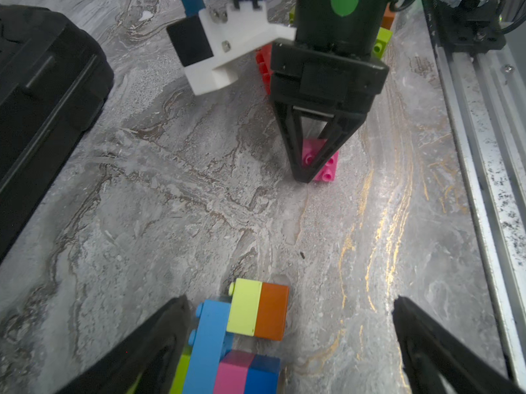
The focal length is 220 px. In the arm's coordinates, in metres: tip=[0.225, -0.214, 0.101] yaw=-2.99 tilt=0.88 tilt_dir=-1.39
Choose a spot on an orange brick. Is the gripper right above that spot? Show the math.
Orange brick: at (274, 293)
Going straight down, the gripper lands at: (295, 300)
Offset right in the image ≈ -0.014 m
Offset up in the image ≈ 0.006 m
Image right, in the arm's axes = (cos(yaw), sin(yaw)) = (cos(-2.99), sin(-2.99)) = (-0.989, -0.151)
Image up, in the arm's axes = (-sin(yaw), cos(yaw)) = (0.151, -0.989)
Move = offset right × image right + offset up × image up = -0.014 × (-0.989, -0.151) + 0.006 × (0.151, -0.989) = (0.015, -0.004) m
New position = tip + move = (0.225, -0.214) + (0.015, -0.004) = (0.240, -0.218) m
Length of the move = √(0.015² + (-0.004)²) = 0.016 m
Lined up (within 0.02 m)? 0.016 < 0.02, so yes
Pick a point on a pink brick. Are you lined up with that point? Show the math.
Pink brick: at (235, 363)
Going straight down, the gripper lands at: (295, 300)
Offset right in the image ≈ -0.039 m
Offset up in the image ≈ -0.033 m
Image right, in the arm's axes = (cos(yaw), sin(yaw)) = (cos(-2.99), sin(-2.99)) = (-0.989, -0.151)
Image up, in the arm's axes = (-sin(yaw), cos(yaw)) = (0.151, -0.989)
Move = offset right × image right + offset up × image up = -0.039 × (-0.989, -0.151) + (-0.033) × (0.151, -0.989) = (0.034, 0.039) m
New position = tip + move = (0.225, -0.214) + (0.034, 0.039) = (0.259, -0.175) m
Length of the move = √(0.034² + 0.039²) = 0.052 m
Lined up (within 0.02 m)? 0.052 ≥ 0.02, so no
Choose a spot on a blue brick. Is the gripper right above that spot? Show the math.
Blue brick: at (261, 381)
Going straight down, the gripper lands at: (295, 300)
Offset right in the image ≈ -0.021 m
Offset up in the image ≈ -0.041 m
Image right, in the arm's axes = (cos(yaw), sin(yaw)) = (cos(-2.99), sin(-2.99)) = (-0.989, -0.151)
Image up, in the arm's axes = (-sin(yaw), cos(yaw)) = (0.151, -0.989)
Move = offset right × image right + offset up × image up = -0.021 × (-0.989, -0.151) + (-0.041) × (0.151, -0.989) = (0.015, 0.044) m
New position = tip + move = (0.225, -0.214) + (0.015, 0.044) = (0.240, -0.170) m
Length of the move = √(0.015² + 0.044²) = 0.046 m
Lined up (within 0.02 m)? 0.046 ≥ 0.02, so no
